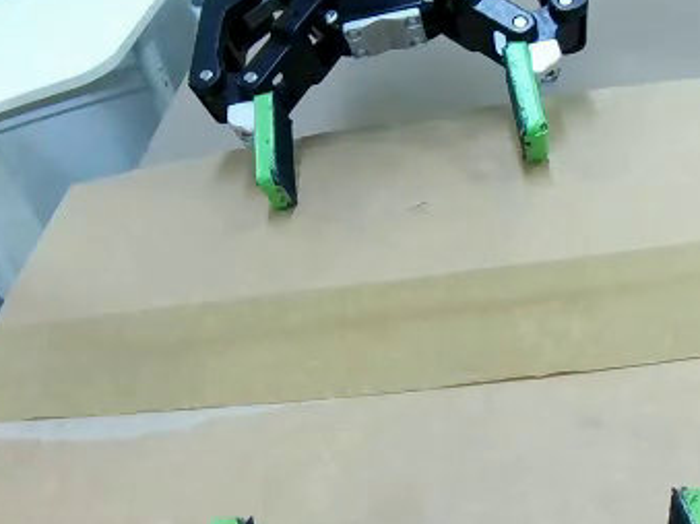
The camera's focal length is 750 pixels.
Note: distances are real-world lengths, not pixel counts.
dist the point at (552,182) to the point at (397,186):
2 inches
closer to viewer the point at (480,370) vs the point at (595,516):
the point at (595,516)
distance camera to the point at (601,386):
7 inches
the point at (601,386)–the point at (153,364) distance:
5 inches
